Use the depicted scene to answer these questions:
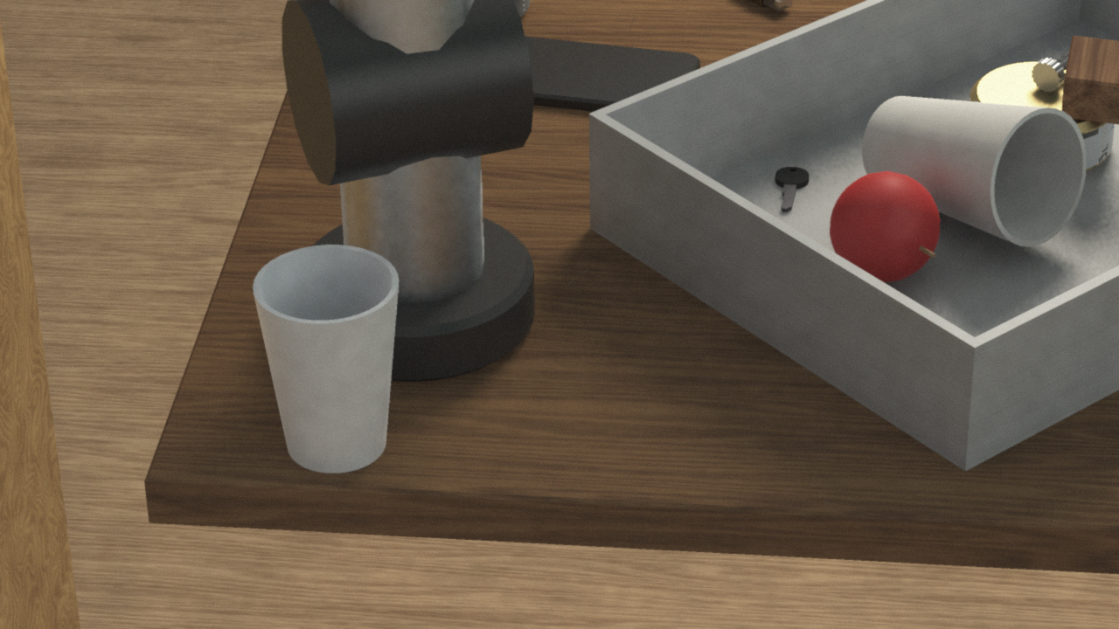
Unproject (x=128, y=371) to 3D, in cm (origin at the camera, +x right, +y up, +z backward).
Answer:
(-40.7, -5.4, -281.0)

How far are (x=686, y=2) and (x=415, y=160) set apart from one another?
0.451m

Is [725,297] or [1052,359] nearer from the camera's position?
[1052,359]

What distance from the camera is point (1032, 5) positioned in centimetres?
184.9

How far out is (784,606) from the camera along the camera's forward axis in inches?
98.62

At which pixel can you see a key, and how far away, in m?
(790, 184), 1.716 m

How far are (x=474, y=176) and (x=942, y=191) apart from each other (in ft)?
0.891

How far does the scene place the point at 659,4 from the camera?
191.7cm

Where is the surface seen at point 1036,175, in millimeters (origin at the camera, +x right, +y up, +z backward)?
(268, 78, -1670)

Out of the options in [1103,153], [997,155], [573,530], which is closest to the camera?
[573,530]

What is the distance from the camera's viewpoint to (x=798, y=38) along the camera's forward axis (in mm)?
1723

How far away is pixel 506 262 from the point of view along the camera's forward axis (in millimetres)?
1596

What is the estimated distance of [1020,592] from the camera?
8.256 ft

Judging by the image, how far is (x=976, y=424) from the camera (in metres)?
1.481

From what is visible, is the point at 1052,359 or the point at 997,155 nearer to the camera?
the point at 1052,359

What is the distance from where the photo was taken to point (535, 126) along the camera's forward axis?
178.8 cm

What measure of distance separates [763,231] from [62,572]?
36.46 inches

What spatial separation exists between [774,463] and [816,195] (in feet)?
0.848
